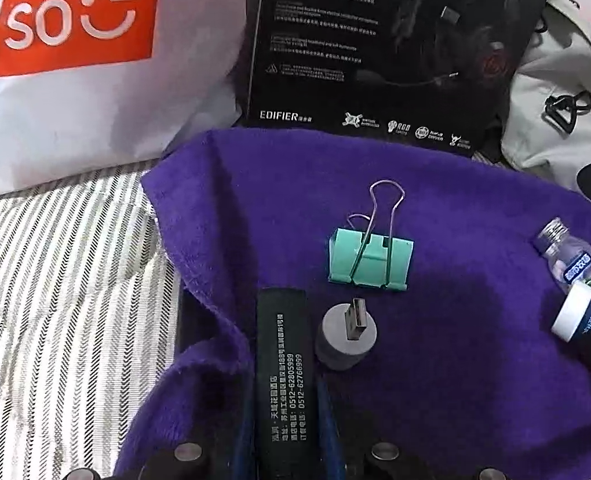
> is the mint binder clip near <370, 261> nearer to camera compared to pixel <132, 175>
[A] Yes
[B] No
[A]
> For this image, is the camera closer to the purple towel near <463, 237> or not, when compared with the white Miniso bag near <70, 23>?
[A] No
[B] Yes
[A]
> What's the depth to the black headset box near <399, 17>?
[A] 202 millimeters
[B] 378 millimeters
[A]
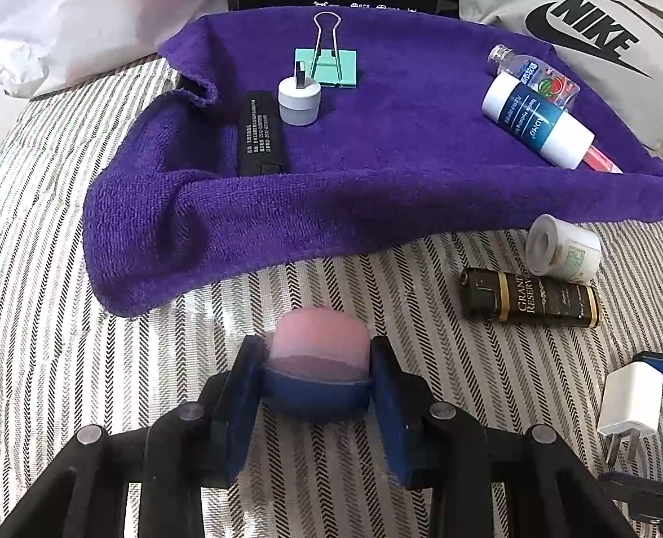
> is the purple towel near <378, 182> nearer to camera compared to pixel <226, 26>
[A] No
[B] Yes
[B]
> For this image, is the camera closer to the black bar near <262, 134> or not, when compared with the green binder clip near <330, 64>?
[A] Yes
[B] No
[A]
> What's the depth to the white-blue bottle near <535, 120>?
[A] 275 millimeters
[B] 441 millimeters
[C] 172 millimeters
[C]
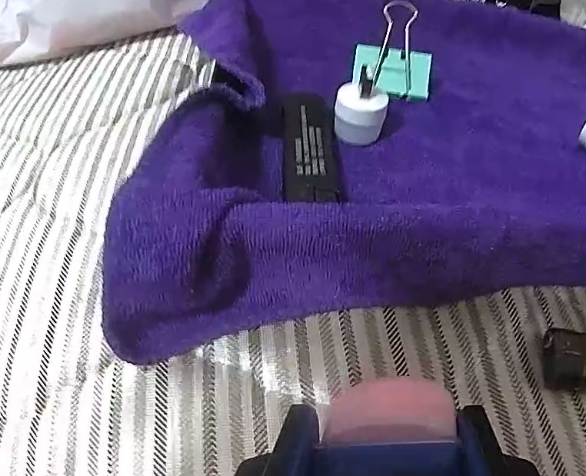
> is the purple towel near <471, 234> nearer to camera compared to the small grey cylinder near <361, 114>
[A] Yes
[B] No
[A]
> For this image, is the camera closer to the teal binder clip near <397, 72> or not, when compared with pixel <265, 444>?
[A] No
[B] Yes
[A]
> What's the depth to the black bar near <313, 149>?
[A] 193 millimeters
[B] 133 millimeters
[A]
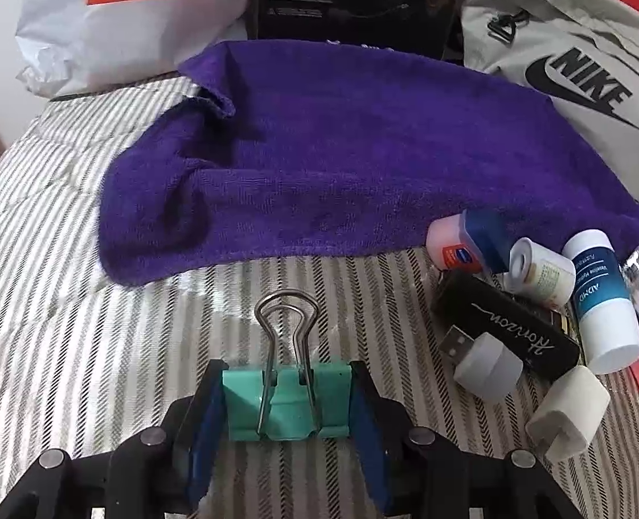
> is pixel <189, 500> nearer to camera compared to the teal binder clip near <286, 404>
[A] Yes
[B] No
[A]
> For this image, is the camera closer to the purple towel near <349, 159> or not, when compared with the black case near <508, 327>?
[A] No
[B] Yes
[A]
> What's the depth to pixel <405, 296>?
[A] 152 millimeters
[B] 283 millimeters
[A]
